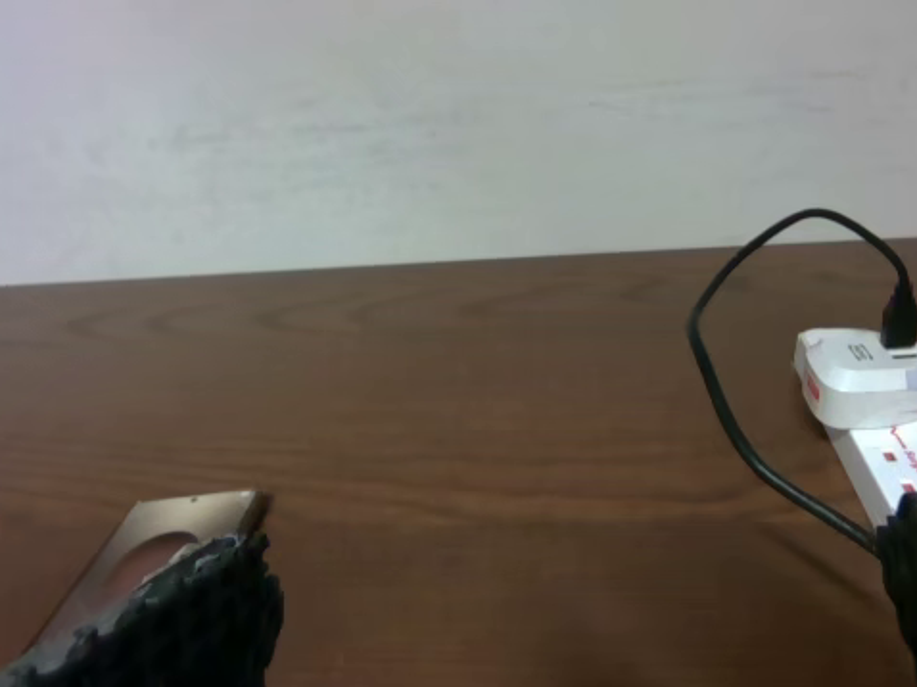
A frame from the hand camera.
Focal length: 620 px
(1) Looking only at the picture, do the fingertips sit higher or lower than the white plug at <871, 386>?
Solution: lower
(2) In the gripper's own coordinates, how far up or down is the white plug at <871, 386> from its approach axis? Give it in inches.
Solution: 3.1 inches down
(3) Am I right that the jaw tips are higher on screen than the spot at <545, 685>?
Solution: yes
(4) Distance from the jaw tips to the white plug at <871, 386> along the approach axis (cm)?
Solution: about 20.5 centimeters
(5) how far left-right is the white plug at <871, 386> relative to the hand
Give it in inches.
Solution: 6.3 inches to the right
